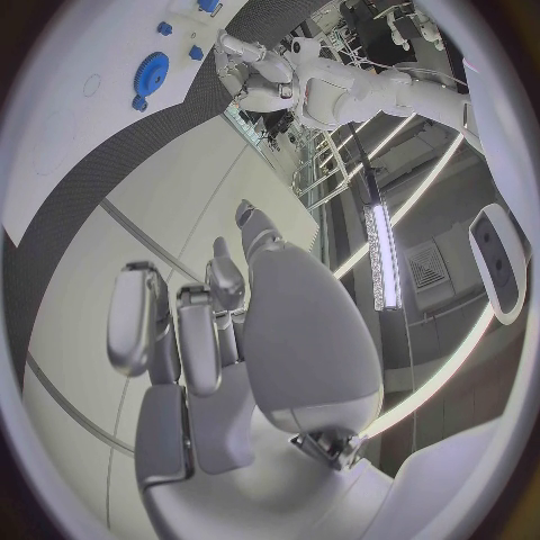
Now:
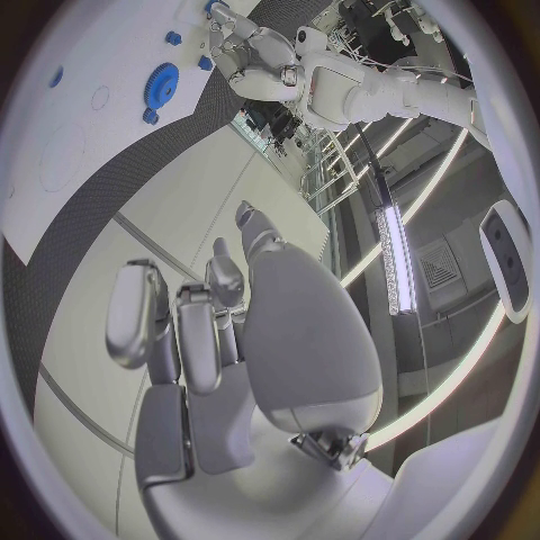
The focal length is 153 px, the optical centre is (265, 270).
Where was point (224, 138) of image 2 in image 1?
[216, 129]
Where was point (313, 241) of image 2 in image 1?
[303, 236]
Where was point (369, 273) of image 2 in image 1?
[358, 270]
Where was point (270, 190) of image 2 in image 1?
[261, 183]
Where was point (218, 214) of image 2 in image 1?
[208, 205]
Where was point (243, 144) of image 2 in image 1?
[236, 136]
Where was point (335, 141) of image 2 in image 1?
[329, 139]
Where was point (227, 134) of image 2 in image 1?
[219, 124]
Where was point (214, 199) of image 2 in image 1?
[204, 190]
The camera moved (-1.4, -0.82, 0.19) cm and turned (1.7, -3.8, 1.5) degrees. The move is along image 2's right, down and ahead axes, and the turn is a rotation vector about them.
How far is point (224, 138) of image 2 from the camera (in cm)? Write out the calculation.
Match in image 1: (216, 129)
Lens distortion: too large to triangulate
Depth by eye ≈ 108.5 cm
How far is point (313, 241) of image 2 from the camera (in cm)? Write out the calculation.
Match in image 1: (303, 236)
Lens distortion: too large to triangulate
Depth by eye ≈ 148.5 cm
